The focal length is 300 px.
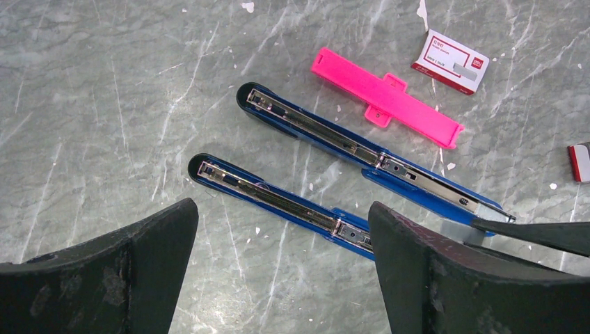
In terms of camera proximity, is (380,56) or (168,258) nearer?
(168,258)

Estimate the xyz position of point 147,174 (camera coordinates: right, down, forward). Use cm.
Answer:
(-14.1, 0.5, 28.9)

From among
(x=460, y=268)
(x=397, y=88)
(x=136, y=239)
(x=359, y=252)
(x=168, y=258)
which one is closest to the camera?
(x=460, y=268)

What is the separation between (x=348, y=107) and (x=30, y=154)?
0.310 metres

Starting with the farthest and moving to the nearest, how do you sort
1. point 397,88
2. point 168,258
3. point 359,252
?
point 397,88, point 359,252, point 168,258

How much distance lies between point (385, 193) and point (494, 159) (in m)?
0.120

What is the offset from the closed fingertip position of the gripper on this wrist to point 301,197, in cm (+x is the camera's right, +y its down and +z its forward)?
(1.3, 0.8, 12.1)

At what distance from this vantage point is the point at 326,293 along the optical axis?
11.60 inches

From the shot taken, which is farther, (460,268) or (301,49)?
(301,49)

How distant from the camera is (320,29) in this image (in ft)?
0.988

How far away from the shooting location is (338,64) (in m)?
0.278

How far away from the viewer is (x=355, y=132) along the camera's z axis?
11.82 inches

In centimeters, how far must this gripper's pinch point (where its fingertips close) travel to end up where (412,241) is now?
7.1

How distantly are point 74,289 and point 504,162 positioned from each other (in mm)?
361

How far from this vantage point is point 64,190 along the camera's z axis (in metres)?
0.284

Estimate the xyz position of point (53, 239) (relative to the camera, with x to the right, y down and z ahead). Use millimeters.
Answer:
(-229, 67, 283)

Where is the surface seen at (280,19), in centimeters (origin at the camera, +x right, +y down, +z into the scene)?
(-1.4, -15.0, 29.9)

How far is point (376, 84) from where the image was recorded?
0.928 ft

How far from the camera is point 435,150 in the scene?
0.304 m

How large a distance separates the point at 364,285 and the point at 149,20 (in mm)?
337

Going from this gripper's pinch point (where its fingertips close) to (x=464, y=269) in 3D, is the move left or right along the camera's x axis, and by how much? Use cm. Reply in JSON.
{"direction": "right", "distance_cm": 4.4}

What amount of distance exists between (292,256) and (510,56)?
306mm

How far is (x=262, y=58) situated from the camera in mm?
297

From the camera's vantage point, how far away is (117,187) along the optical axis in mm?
287

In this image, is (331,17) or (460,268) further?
(331,17)

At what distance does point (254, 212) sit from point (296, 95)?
0.401ft

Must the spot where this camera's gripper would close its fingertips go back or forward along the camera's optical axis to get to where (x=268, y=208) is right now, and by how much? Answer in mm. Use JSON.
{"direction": "forward", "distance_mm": 121}
